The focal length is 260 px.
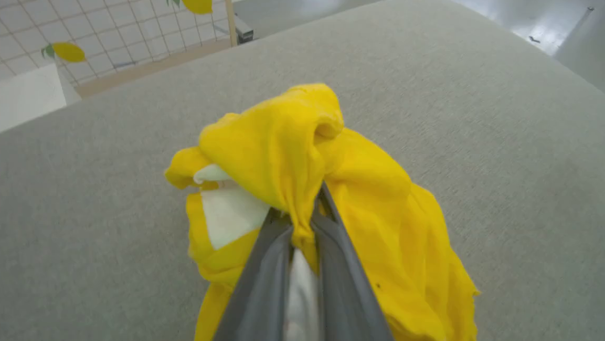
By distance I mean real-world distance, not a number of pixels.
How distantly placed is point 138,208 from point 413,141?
0.750 feet

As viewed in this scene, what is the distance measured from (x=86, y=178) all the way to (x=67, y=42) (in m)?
0.646

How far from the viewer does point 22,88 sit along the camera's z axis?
0.477 meters

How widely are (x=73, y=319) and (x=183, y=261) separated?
0.208ft

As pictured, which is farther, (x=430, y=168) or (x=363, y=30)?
(x=363, y=30)

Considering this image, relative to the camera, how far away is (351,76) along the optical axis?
0.276 meters

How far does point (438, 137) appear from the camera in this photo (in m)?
0.247

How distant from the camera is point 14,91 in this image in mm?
472

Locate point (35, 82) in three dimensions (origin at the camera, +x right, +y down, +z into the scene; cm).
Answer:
(-55.6, -18.2, 48.6)

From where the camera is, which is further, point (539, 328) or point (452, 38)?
point (452, 38)

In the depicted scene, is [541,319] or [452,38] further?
[452,38]

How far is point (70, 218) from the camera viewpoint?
15.9 centimetres

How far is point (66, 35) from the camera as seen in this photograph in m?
0.554

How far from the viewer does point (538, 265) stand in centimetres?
20.1

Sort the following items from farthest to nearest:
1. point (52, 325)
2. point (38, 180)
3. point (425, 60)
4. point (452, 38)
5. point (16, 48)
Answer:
point (16, 48) > point (452, 38) > point (425, 60) > point (38, 180) > point (52, 325)

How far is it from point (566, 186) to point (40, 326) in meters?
0.422

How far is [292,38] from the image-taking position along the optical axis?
1.018ft

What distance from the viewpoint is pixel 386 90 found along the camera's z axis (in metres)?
0.272

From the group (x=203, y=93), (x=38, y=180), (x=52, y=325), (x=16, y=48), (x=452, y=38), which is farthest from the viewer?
(x=16, y=48)

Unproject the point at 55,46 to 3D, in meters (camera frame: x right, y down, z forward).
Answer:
(-0.588, -0.295, 0.558)

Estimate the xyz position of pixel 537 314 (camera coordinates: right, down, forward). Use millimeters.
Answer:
(169, 104, 184)

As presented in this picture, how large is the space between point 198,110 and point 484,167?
10.39 inches

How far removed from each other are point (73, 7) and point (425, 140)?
2.498 ft
